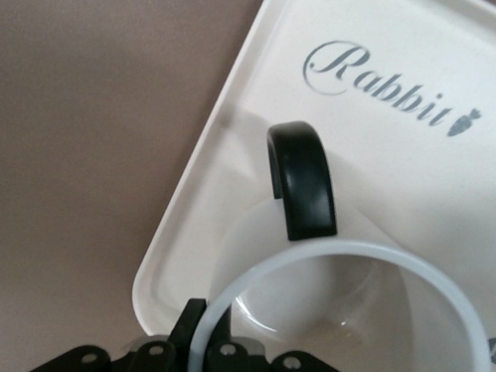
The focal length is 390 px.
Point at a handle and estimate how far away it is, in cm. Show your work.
Position in the image: (300, 177)
Edge pixels: (293, 122), (309, 237)
Span in pixels = sqrt((309 - 293)^2 + (237 - 122)^2) = 116 px
True span: about 3.8 cm
Depth = focal length * true span / span in pixels = 390 * 3.8 / 116 = 12.8 cm
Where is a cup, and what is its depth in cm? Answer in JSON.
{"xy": [342, 296], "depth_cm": 19.8}
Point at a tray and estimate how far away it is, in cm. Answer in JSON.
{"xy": [417, 80], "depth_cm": 18.2}
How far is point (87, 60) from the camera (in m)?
0.193
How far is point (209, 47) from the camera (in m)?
0.188
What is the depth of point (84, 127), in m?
0.201
